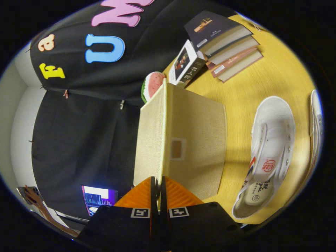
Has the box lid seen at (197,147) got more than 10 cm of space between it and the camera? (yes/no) Yes.
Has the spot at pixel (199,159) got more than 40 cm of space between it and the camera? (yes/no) No.
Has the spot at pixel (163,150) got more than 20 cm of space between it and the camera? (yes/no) No.
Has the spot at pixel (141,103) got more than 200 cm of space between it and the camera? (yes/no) No.
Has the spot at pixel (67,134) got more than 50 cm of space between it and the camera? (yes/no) Yes.
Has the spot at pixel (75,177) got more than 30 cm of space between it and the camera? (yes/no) Yes.
